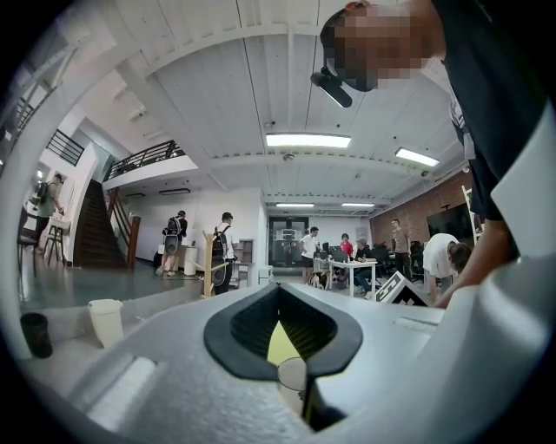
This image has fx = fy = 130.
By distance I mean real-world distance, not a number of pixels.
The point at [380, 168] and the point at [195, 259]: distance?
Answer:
Roughly 530.8 cm.
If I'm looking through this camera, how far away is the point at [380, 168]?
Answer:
Roughly 251.2 cm.
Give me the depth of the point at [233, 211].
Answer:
Roughly 383.4 cm.
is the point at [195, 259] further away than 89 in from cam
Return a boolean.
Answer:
True
